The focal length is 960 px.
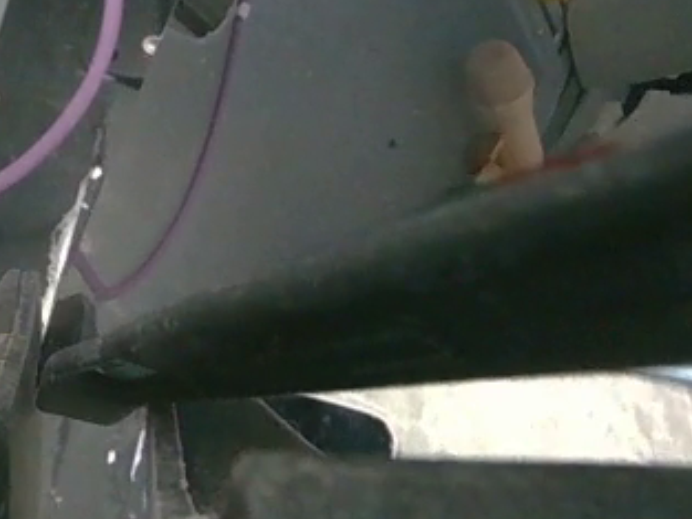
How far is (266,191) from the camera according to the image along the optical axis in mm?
420

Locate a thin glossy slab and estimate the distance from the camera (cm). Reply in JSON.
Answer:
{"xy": [339, 427], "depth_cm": 38.4}

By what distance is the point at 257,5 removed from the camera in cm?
44.6

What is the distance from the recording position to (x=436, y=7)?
449mm

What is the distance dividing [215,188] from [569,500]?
0.389 m

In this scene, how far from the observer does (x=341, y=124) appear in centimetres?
43.1

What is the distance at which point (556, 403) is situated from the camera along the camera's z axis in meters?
0.400

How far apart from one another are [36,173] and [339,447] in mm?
175

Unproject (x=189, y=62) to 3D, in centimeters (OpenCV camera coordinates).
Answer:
(-7.2, -9.1, 43.3)

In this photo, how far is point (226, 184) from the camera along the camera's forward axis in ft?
1.375

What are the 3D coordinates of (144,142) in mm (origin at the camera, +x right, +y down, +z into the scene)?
(-90, -52, 421)

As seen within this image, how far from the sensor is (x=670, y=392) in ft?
1.329

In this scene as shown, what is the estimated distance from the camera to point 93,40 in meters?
0.429
